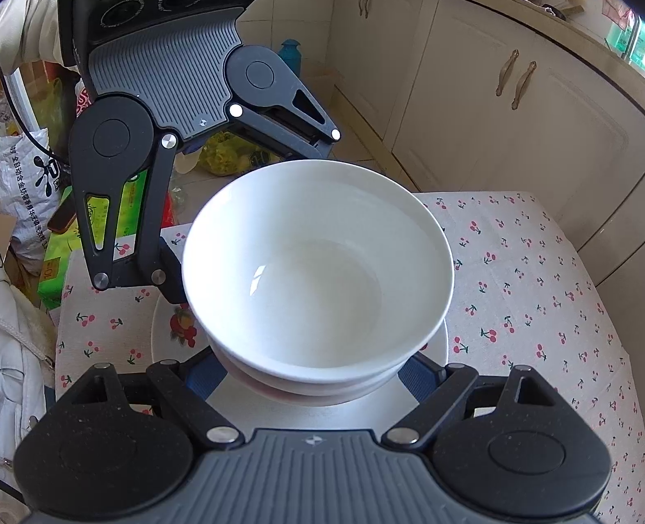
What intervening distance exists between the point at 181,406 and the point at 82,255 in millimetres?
256

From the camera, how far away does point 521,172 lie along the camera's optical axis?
1.955 feet

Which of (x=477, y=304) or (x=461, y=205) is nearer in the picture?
(x=477, y=304)

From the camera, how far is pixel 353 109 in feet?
4.352

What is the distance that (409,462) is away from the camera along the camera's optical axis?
0.046 metres

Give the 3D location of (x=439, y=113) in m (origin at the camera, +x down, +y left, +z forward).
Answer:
(-0.462, -0.363, 0.816)

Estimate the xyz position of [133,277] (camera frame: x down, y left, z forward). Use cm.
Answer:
(0.6, 8.6, 12.1)

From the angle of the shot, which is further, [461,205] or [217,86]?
[461,205]

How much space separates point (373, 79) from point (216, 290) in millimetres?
1278

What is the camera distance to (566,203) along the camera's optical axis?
493 mm

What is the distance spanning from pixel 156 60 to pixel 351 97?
1.424 metres

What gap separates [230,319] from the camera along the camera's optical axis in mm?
124

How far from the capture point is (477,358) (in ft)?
0.717

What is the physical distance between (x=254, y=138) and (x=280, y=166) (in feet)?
0.108

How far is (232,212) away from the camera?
13.2 cm

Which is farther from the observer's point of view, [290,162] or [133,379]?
[290,162]

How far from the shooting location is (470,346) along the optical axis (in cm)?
22.4
